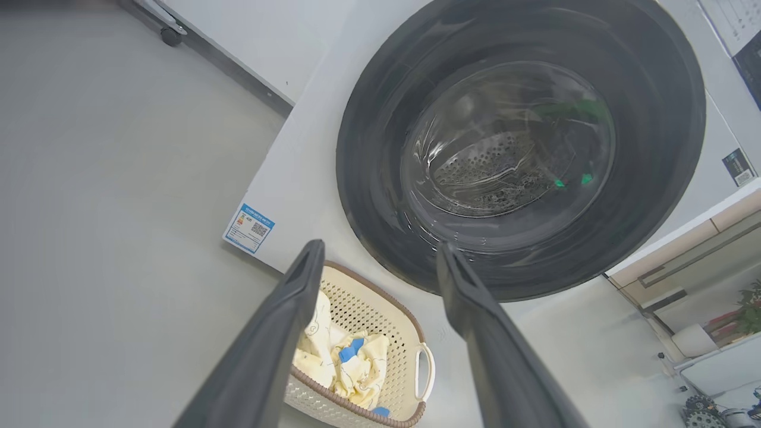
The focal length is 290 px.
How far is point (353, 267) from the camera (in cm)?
57.2
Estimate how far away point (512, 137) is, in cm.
44.6
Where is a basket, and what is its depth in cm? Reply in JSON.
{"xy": [365, 310], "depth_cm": 60.4}
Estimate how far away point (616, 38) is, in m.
0.304
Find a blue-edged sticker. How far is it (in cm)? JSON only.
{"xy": [252, 226], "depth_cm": 54.2}
